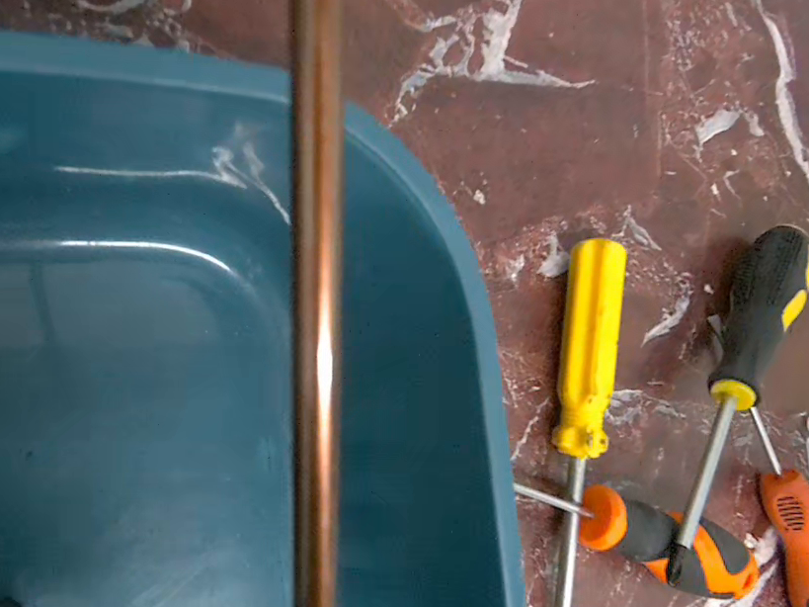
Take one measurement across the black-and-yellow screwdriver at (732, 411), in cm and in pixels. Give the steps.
Actual size: about 14.3 cm
Edge pixels: (684, 574), (788, 225)
Size in pixels = sqrt((788 - 684)^2 + (574 - 225)^2) = 364 px
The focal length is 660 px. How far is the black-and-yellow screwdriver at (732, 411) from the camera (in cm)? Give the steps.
Distance from the camera = focal length * actual size / size in pixels = 660 * 14.3 / 364 = 25.9 cm
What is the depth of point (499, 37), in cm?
22.6
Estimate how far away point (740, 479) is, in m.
0.279
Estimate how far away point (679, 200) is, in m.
0.268
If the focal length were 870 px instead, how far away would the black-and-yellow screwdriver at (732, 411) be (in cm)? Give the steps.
Distance from the camera = focal length * actual size / size in pixels = 870 * 14.3 / 364 = 34.2 cm
